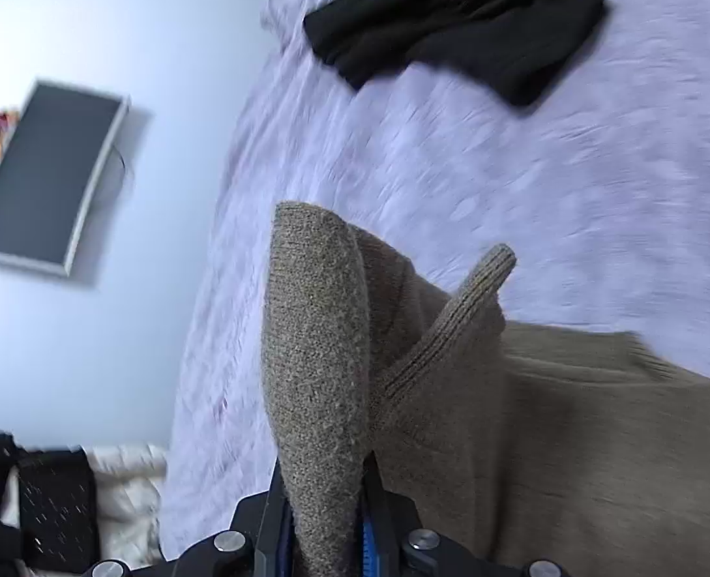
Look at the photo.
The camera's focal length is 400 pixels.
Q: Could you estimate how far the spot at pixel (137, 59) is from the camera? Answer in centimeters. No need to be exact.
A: 136
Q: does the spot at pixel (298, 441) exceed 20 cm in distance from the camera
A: no
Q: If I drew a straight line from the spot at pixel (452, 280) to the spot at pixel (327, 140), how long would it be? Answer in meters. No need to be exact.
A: 0.29
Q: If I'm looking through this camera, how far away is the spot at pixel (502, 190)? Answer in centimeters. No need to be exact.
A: 27
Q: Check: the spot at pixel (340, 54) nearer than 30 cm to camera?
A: no
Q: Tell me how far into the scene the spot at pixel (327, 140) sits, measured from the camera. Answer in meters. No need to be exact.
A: 0.49
